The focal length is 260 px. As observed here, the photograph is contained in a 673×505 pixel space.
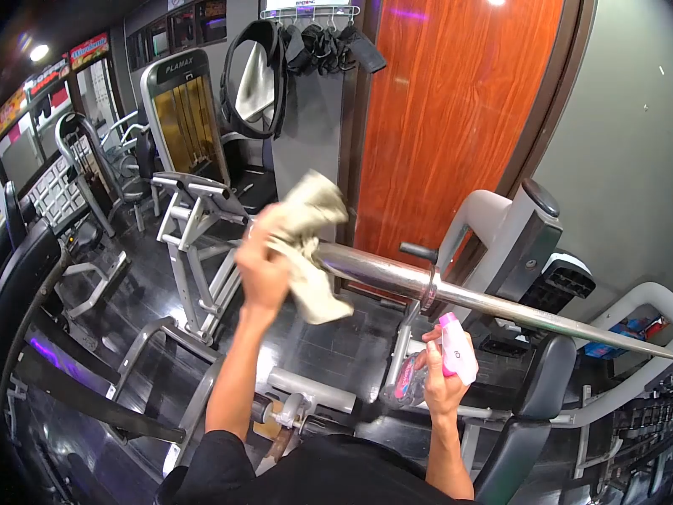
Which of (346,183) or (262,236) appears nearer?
(262,236)

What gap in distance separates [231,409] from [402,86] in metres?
0.947

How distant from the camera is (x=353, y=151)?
3.172ft

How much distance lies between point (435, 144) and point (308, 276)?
2.356 ft

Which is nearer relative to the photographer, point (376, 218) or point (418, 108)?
point (418, 108)

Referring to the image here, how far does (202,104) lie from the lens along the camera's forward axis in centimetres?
158.7

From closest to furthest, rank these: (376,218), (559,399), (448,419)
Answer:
(448,419) → (559,399) → (376,218)

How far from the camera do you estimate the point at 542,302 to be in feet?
3.025

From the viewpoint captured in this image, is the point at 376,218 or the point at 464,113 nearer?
the point at 464,113

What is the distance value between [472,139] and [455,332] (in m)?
0.742

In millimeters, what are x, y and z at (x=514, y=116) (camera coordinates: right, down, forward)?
(559, -447, 598)

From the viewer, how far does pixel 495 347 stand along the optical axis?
3.586 ft

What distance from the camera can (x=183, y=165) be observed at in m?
1.681

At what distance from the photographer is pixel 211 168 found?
1.987 meters

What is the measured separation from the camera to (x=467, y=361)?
242 mm

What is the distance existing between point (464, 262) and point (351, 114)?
83.2 cm

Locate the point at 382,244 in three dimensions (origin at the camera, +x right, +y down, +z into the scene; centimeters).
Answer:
(22.9, -4.1, 126.8)

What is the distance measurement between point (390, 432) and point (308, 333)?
30.84 inches

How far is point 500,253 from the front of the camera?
14.56 inches

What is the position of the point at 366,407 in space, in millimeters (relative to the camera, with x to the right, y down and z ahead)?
(152, 865, 1246)

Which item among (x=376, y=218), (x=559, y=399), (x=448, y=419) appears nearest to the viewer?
(x=448, y=419)

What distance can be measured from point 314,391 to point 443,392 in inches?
45.47

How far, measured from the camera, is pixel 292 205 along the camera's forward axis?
12.05 inches
